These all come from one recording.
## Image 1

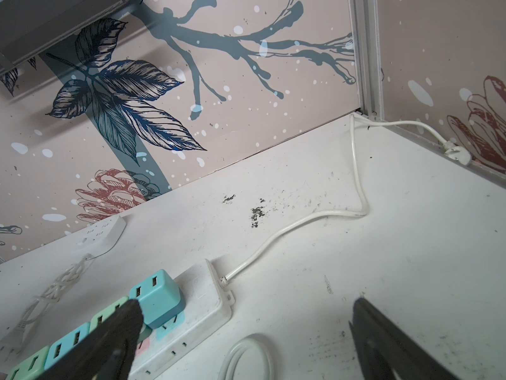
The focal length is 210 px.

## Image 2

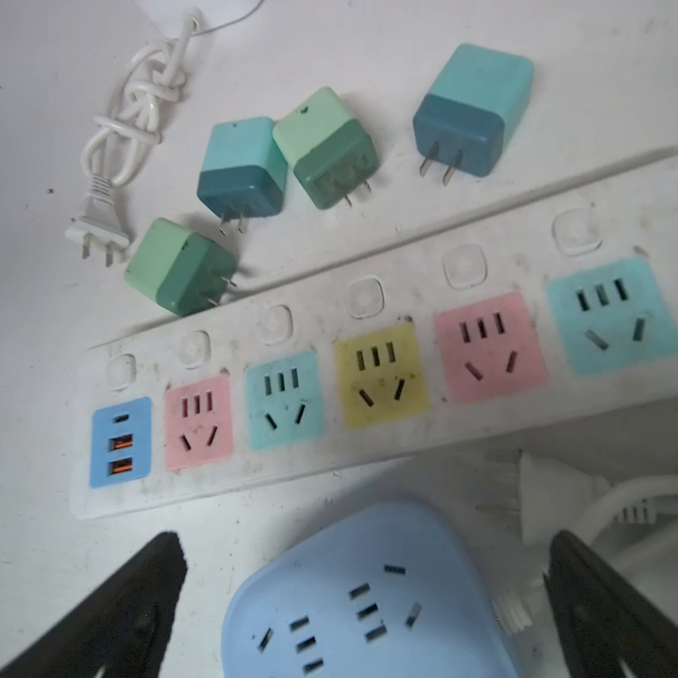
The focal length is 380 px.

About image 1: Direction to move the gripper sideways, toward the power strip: left.
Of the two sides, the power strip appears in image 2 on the right.
